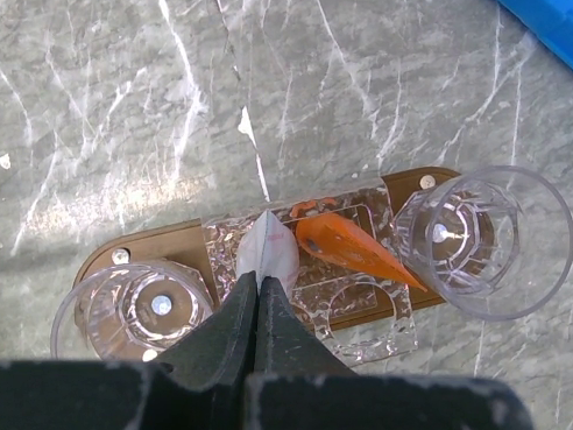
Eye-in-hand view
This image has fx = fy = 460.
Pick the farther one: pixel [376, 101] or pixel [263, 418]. pixel [376, 101]
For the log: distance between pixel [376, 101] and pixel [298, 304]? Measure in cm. 18.3 centimeters
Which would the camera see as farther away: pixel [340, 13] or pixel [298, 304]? pixel [340, 13]
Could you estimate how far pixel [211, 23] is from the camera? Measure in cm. 33.9 centimeters
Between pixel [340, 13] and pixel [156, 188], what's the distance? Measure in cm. 19.0 centimeters
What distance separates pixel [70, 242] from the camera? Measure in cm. 33.4 centimeters
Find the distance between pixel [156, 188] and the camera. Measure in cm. 33.9 centimeters
